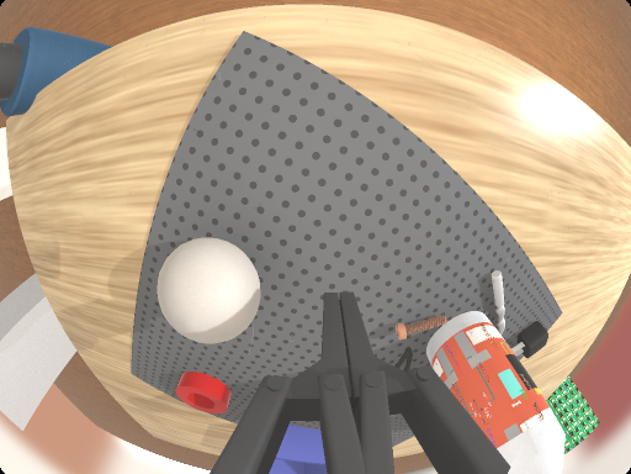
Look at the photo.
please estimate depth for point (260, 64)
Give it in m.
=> 0.101
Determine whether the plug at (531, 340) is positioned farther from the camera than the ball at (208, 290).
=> yep
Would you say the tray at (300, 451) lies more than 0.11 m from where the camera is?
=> yep
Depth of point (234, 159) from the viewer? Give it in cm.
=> 12.1
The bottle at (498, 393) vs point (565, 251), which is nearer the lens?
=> bottle at (498, 393)
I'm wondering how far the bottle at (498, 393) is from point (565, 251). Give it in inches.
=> 6.7
